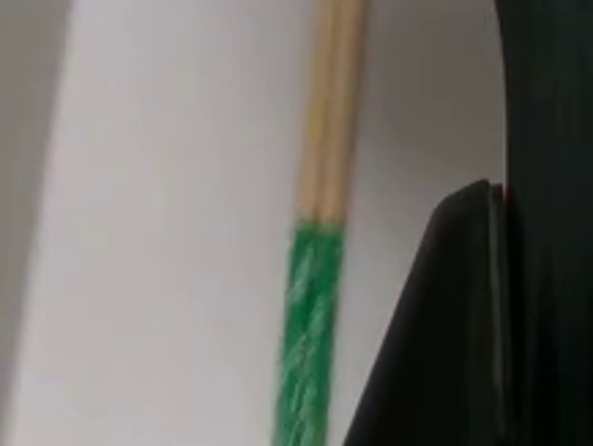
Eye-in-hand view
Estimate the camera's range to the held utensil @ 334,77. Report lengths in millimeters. 247 millimeters
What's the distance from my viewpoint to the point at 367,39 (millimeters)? 247 millimeters
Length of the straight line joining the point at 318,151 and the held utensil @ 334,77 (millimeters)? 21 millimeters
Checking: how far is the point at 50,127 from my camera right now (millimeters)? 268 millimeters
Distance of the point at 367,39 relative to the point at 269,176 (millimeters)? 46 millimeters
